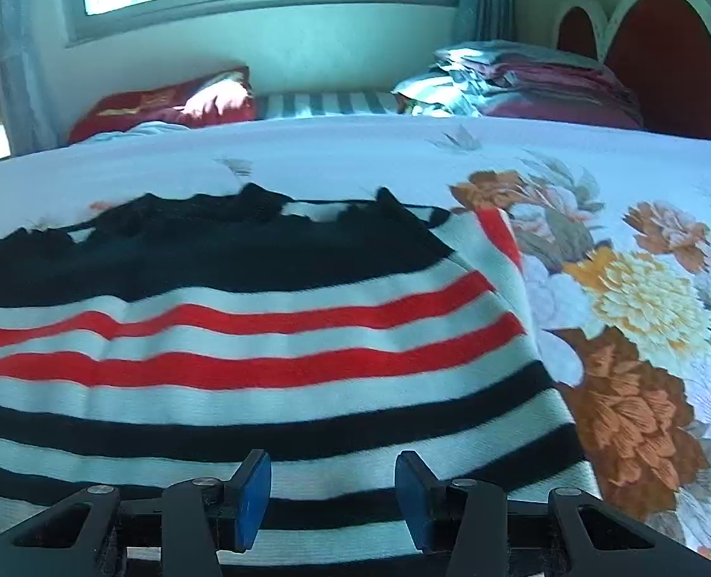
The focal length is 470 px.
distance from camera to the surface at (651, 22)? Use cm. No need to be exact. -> 106 centimetres.
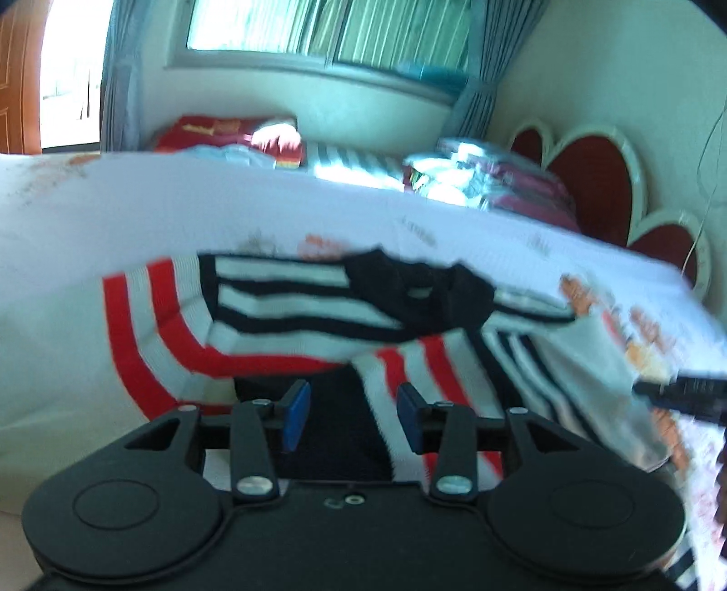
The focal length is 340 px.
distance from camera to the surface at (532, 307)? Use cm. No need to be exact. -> 33 centimetres.
